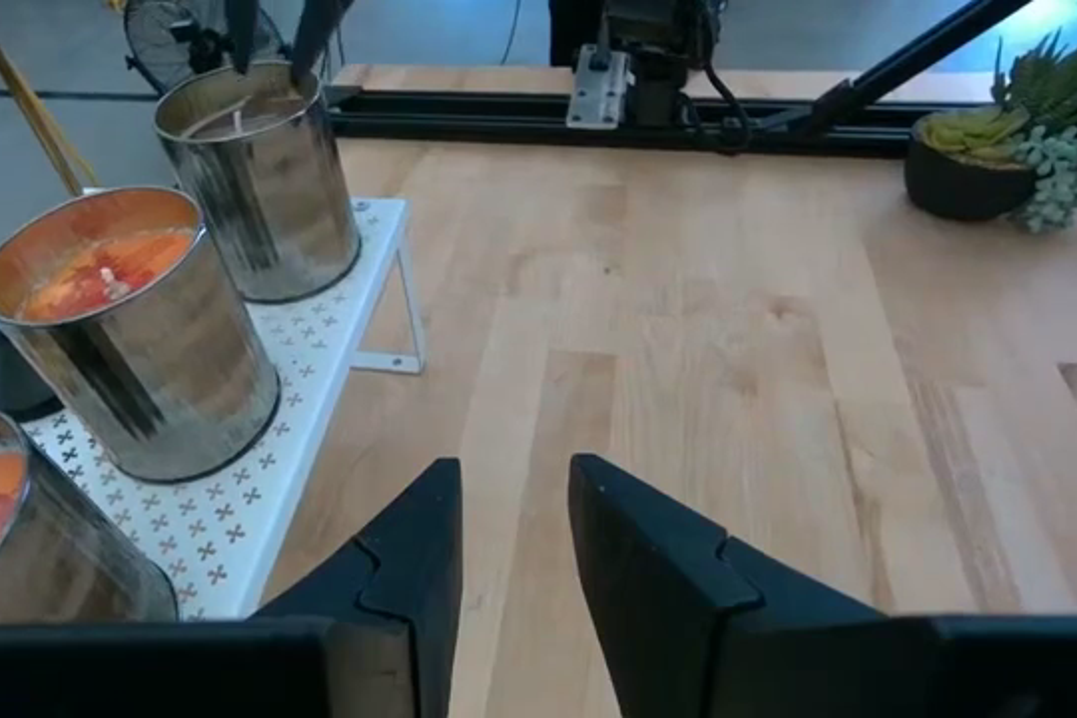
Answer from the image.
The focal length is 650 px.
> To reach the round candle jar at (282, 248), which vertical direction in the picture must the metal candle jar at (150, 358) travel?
Up.
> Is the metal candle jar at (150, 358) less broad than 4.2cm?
No.
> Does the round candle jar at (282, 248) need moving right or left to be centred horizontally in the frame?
Right.
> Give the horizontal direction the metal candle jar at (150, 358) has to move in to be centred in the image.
Right.
